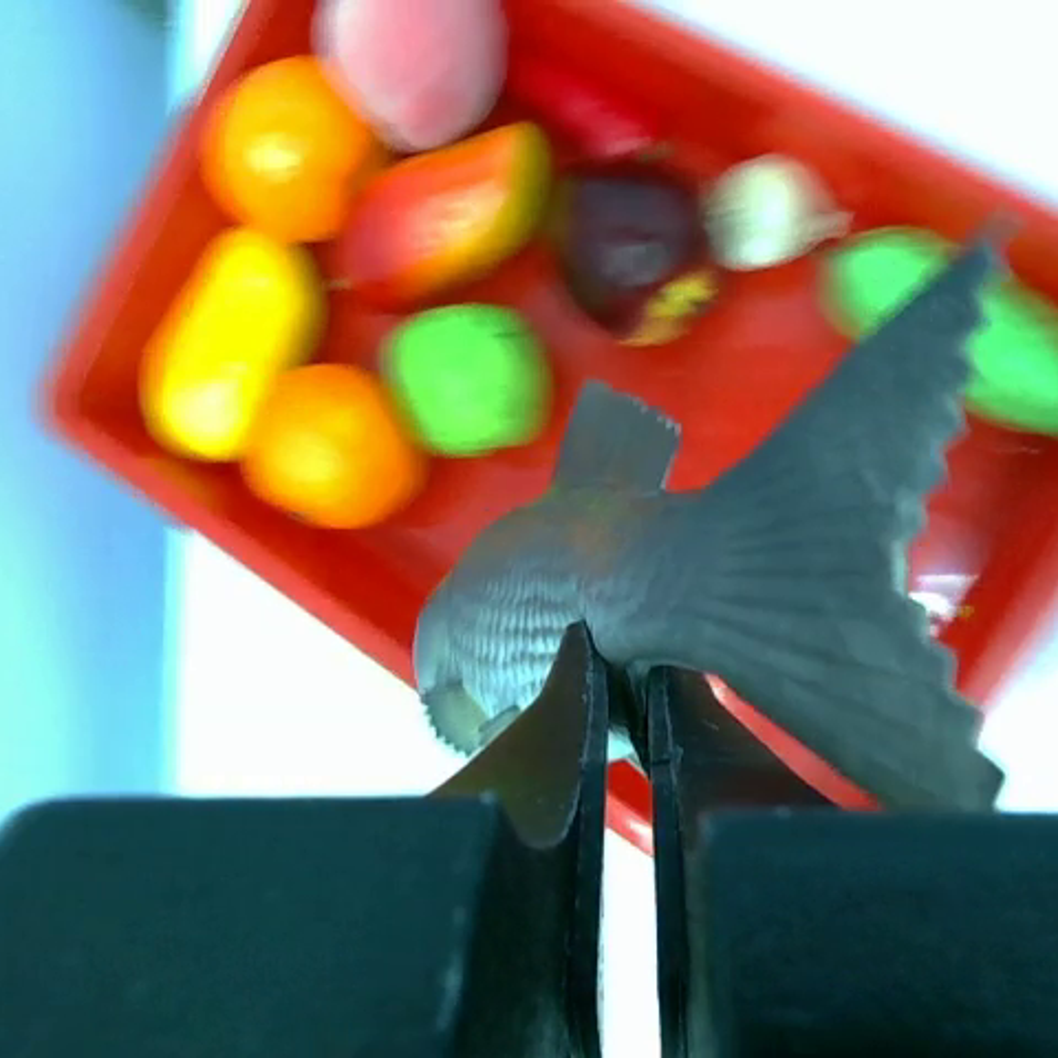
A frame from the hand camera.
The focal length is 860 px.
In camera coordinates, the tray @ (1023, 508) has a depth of 0.368 metres.
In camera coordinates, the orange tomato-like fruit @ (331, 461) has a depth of 0.381 metres.
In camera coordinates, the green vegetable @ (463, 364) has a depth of 0.375 metres.
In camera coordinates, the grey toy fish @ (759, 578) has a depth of 0.115 metres.
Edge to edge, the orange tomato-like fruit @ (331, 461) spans 0.078 metres.
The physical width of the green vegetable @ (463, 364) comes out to 0.070 metres.
